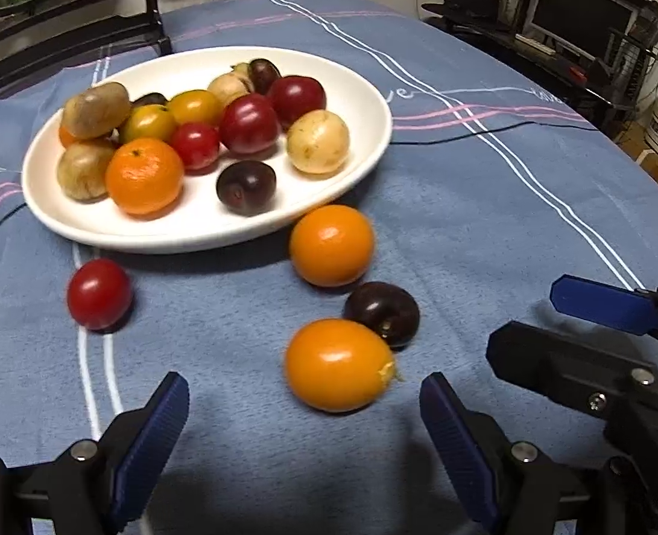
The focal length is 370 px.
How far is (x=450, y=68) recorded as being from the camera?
1.222ft

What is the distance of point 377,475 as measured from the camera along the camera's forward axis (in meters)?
0.122

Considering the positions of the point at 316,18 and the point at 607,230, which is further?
the point at 316,18

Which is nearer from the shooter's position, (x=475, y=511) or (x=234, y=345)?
(x=475, y=511)

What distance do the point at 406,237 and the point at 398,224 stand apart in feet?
0.035

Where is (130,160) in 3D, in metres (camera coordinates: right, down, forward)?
(-0.104, -0.057, 0.170)

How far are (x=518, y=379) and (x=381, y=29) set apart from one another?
0.504 m

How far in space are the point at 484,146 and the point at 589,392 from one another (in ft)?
0.811

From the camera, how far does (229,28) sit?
0.429 metres

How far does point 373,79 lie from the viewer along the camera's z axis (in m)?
0.330

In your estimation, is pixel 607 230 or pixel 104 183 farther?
pixel 607 230

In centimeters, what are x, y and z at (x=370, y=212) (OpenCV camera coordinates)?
(2.4, -3.2, 21.1)

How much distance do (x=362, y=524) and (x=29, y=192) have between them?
0.233m

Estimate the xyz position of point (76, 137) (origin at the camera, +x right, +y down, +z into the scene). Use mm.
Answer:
(-150, -80, 176)

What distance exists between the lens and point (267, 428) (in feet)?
0.428

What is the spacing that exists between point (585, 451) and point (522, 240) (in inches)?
5.17

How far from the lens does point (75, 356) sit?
0.137 metres

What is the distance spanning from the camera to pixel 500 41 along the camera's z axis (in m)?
0.894

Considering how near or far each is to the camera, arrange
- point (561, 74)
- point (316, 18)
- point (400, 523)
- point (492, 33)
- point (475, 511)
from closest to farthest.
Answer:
point (475, 511), point (400, 523), point (316, 18), point (561, 74), point (492, 33)

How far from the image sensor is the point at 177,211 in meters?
0.194

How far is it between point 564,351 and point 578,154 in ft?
0.993

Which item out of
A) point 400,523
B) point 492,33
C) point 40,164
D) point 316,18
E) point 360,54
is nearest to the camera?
point 400,523

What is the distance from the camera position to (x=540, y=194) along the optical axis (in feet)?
0.805
